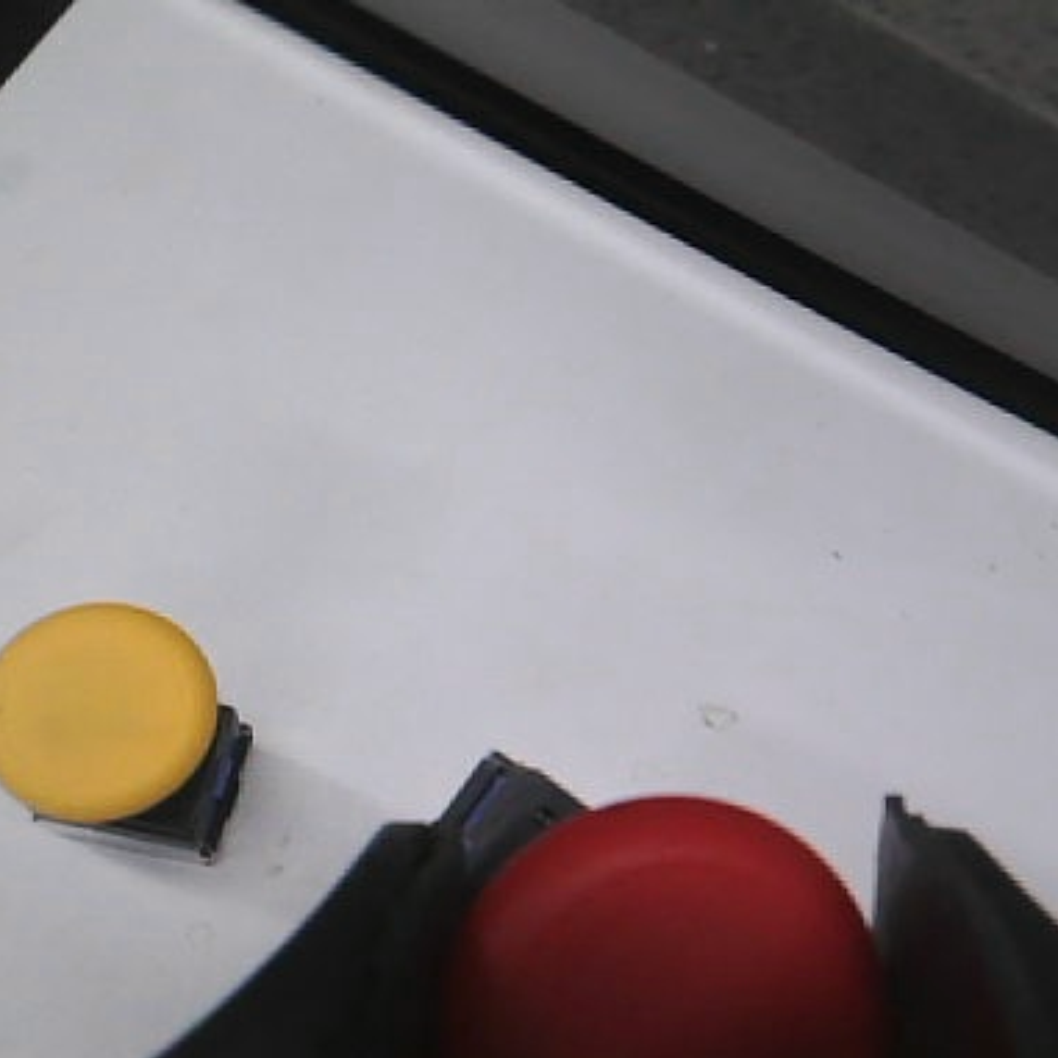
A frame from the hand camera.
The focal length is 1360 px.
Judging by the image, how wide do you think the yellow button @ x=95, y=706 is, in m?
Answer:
Probably around 0.038 meters.
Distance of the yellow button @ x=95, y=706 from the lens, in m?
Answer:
Its depth is about 0.225 meters.
